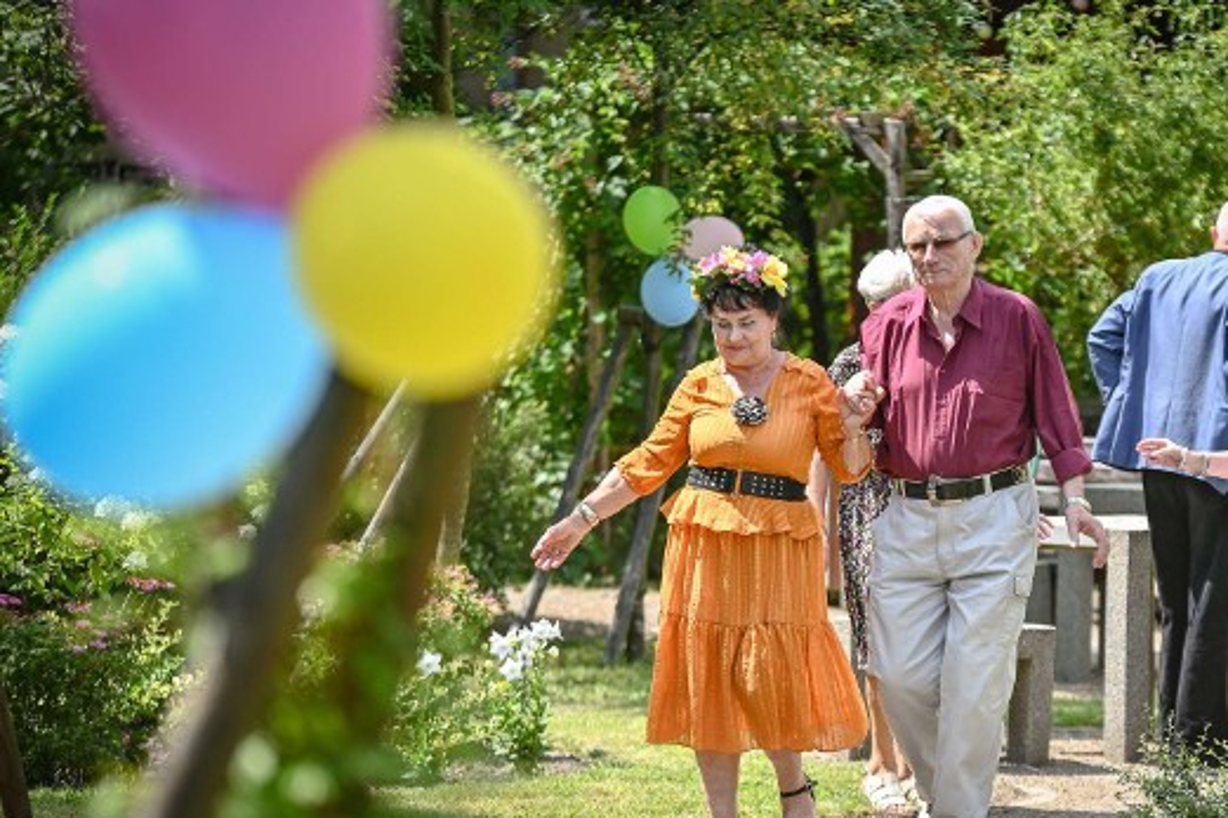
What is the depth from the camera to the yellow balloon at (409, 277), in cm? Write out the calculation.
Edge pixels: (421, 122), (421, 400)
Real span parallel to the image plane: about 24.4 cm
Span in the image = 400 - 122 = 278 px
Focal length: about 4930 px
Depth = focal length * real span / span in the image = 4930 * 24.4 / 278 = 432.7 cm
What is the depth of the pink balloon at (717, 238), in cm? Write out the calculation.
Edge pixels: (684, 241), (745, 241)
Real span parallel to the image plane: about 28.4 cm
Span in the image = 745 - 684 = 61 px
Depth = focal length * real span / span in the image = 4930 * 28.4 / 61 = 2295.3 cm
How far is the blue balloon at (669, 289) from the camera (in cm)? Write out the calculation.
Edge pixels: (667, 258), (667, 328)
Real span parallel to the image plane: about 34.7 cm
Span in the image = 328 - 258 = 70 px
Depth = focal length * real span / span in the image = 4930 * 34.7 / 70 = 2443.9 cm
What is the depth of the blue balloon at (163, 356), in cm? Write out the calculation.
Edge pixels: (0, 356), (329, 356)
Real span parallel to the image plane: about 29.8 cm
Span in the image = 329 - 0 = 329 px
Depth = focal length * real span / span in the image = 4930 * 29.8 / 329 = 446.5 cm
